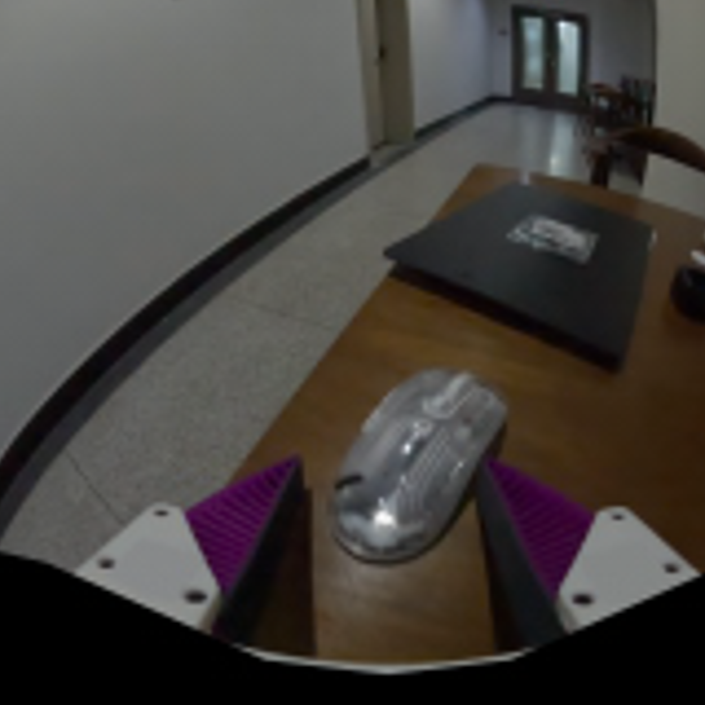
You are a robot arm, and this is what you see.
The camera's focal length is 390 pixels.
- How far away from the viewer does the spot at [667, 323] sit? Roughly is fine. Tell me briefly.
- I'd say 26 cm.
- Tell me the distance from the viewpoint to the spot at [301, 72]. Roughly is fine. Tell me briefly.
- About 181 cm.
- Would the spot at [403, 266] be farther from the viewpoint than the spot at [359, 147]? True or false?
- False
